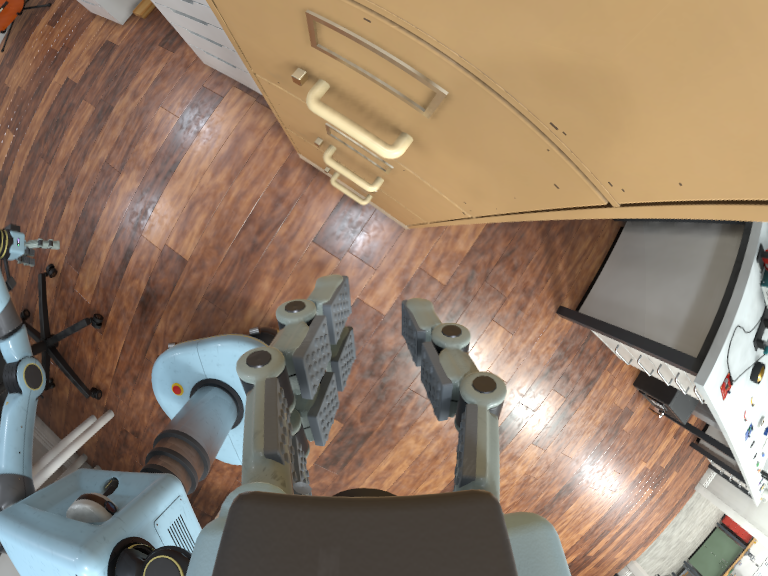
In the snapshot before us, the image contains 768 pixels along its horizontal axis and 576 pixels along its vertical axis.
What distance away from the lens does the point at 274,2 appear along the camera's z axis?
0.20 meters

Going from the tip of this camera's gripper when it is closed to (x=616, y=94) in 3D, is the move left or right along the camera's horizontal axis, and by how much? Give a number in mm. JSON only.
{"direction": "right", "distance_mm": 118}

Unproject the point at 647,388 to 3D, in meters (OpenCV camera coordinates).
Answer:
(1.428, 0.544, 1.355)

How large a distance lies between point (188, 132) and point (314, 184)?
567mm

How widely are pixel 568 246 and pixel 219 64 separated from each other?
156.4 centimetres

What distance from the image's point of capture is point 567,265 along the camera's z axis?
1294mm

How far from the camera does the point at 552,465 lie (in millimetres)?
1480

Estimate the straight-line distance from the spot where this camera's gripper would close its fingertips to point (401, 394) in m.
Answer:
1.23

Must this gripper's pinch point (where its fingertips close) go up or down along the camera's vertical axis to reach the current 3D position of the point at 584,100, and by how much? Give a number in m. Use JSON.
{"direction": "up", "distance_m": 0.119}

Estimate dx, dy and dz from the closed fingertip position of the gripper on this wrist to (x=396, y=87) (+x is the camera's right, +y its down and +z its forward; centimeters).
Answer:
(1.4, -19.7, 11.7)

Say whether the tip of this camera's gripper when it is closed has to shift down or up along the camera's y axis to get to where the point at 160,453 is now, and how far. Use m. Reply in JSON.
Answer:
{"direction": "down", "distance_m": 0.365}

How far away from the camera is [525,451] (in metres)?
1.43

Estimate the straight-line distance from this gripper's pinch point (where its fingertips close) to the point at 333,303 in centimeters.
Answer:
3.0

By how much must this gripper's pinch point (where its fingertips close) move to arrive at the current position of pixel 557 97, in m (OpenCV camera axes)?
(0.103, -0.126, 0.007)

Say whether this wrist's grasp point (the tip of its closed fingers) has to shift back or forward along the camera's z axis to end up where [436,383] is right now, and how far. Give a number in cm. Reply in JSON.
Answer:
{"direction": "back", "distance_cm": 4.2}

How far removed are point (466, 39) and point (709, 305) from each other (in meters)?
1.12

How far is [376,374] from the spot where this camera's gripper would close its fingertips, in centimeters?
117.2

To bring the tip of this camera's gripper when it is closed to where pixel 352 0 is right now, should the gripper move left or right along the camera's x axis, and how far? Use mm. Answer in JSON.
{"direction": "left", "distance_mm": 19}

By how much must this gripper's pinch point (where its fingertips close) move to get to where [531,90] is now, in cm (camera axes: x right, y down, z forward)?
(9.1, -13.5, 1.7)

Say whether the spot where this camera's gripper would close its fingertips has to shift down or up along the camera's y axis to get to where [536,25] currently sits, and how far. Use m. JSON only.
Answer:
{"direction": "up", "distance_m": 0.142}
